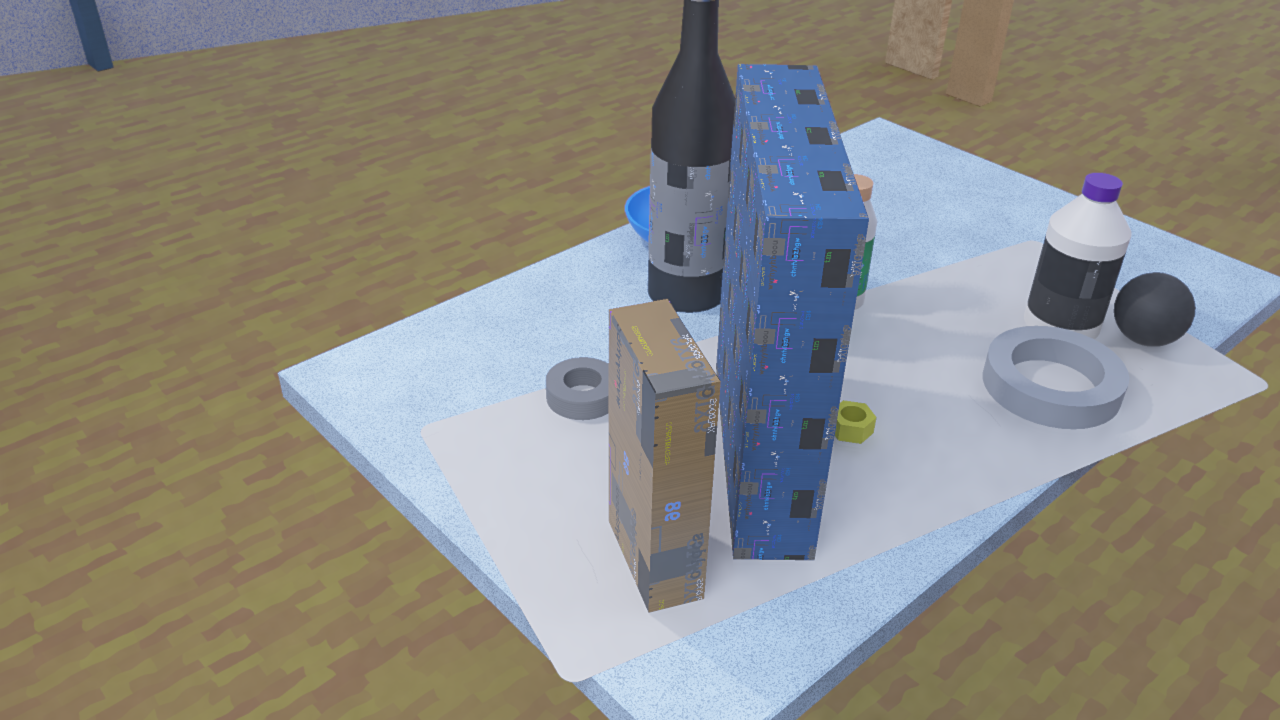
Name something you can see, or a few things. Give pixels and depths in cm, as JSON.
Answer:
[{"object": "nut", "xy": [854, 422], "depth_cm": 86.9}, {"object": "ball", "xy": [1154, 309], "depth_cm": 94.8}]

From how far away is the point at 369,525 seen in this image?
6.400 feet

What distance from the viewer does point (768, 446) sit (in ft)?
2.321

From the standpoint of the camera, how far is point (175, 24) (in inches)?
146.26

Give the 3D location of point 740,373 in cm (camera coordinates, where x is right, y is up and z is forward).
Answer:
(6.8, -0.9, 73.7)

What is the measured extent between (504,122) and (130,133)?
1.103 meters

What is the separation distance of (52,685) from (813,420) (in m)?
1.472

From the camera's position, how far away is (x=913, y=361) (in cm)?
96.6

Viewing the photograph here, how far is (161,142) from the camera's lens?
10.474 feet

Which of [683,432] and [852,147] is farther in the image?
[852,147]

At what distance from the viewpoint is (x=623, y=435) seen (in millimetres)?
709

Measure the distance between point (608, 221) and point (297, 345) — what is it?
88.0cm

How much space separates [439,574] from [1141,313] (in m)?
1.262

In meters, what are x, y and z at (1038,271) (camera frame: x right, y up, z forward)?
(0.360, 0.080, 0.987)

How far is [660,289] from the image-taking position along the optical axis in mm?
1020

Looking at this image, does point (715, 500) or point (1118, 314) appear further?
point (1118, 314)

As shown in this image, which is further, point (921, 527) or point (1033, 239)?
point (1033, 239)

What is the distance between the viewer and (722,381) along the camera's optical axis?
88.2 cm
